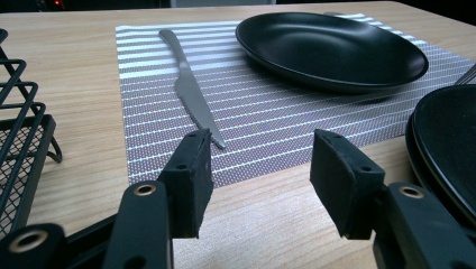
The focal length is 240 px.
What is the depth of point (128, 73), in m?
0.243
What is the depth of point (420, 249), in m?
0.048
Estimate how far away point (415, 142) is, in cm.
14.2
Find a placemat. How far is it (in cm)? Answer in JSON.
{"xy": [269, 111], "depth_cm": 21.2}
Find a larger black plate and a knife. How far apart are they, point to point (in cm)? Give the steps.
Larger black plate: at (338, 54), depth ≈ 29.8 cm
Knife: at (188, 87), depth ≈ 22.7 cm
Difference in the image plane ≈ 17.8 cm
Depth difference = 29.8 - 22.7 = 7.1 cm
Straight-line distance = sqrt(difference in the image plane^2 + depth difference^2) = sqrt(17.8^2 + 7.1^2) = 19.2 cm
